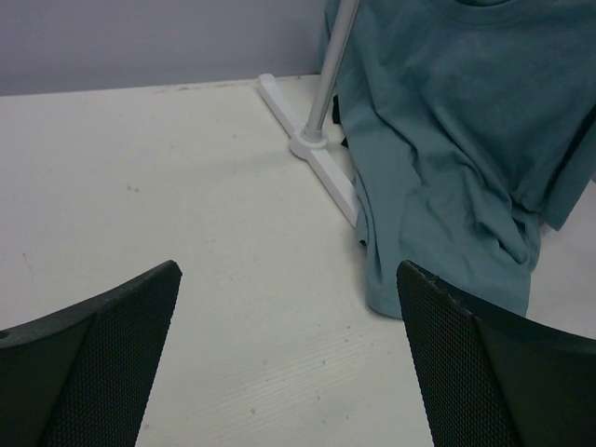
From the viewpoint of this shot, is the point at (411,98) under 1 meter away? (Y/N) Y
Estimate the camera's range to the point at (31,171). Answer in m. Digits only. 0.464
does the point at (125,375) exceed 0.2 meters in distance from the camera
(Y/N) N
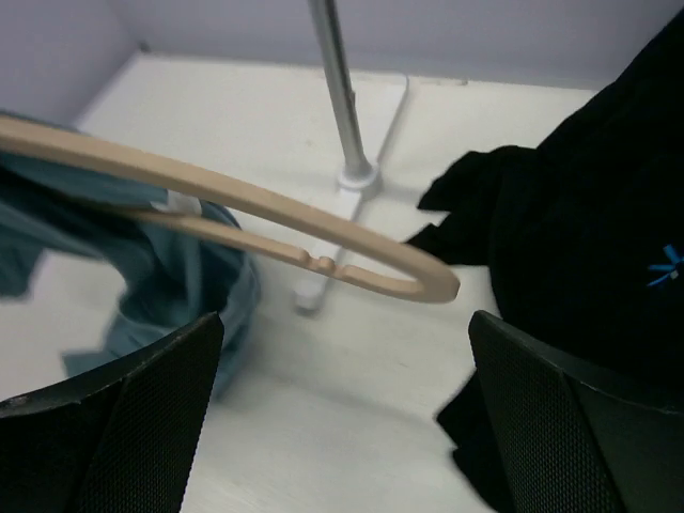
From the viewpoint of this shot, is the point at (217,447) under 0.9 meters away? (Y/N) Y
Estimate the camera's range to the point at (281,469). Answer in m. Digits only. 0.393
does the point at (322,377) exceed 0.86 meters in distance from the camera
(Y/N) N
